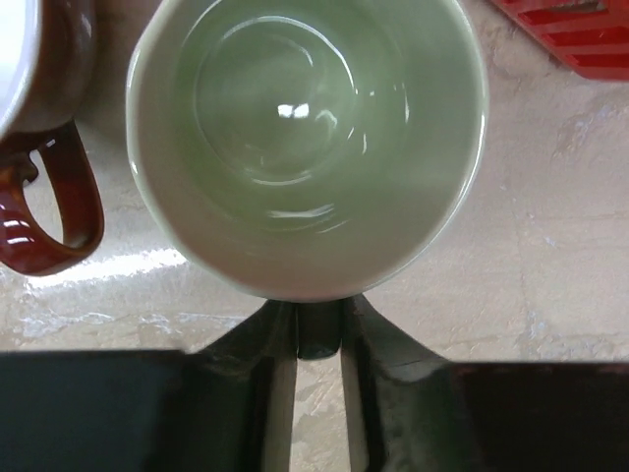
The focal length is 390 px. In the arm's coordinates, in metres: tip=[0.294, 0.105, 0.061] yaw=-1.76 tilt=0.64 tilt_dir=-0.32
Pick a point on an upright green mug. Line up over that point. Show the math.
Upright green mug: pixel (305, 147)
Going straight down, the gripper lands at: (318, 288)
Offset right in the picture ≈ -0.003 m
Offset up in the picture ≈ 0.052 m
Picture right, in the arm's axes = (cos(yaw), sin(yaw)) = (cos(-1.76), sin(-1.76)) = (-0.188, -0.982)
Picture up, in the arm's axes = (-sin(yaw), cos(yaw)) = (0.982, -0.188)
Move = offset right × picture right + offset up × picture up = -0.003 × (-0.188, -0.982) + 0.052 × (0.982, -0.188) = (0.052, -0.007) m
Target = tip + move = (0.294, 0.105) + (0.052, -0.007) = (0.346, 0.098) m
Length of the move = √(0.052² + (-0.007)²) = 0.052 m
Already lined up (within 0.02 m)? 0.052 ≥ 0.02, so no
